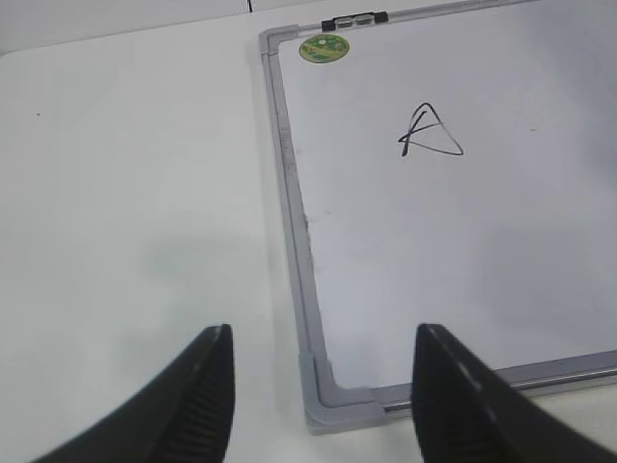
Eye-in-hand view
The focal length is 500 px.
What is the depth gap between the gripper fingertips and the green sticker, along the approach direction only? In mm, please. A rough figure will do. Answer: 385 millimeters
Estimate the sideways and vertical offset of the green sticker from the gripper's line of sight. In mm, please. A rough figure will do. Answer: 5 millimeters right, 61 millimeters up
